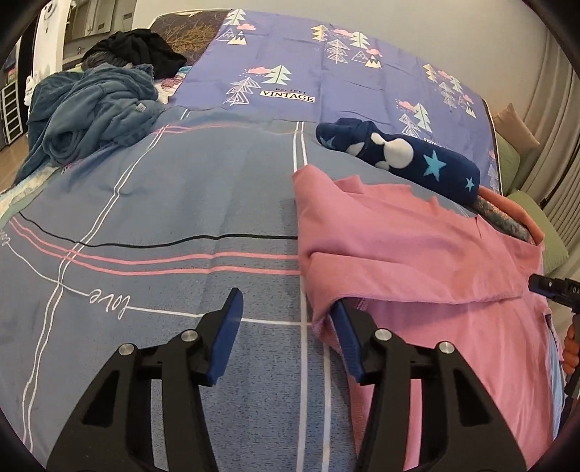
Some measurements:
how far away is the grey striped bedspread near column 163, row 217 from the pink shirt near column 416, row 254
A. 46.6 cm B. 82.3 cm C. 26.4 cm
C. 26.4 cm
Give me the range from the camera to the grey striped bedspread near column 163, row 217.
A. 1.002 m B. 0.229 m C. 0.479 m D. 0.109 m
B. 0.229 m
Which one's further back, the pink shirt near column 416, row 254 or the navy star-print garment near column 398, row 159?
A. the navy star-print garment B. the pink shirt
A. the navy star-print garment
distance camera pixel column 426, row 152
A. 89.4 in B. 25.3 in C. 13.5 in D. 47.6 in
C. 13.5 in
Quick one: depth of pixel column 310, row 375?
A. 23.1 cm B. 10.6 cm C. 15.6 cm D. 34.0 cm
B. 10.6 cm
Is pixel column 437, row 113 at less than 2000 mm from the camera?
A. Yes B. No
A. Yes
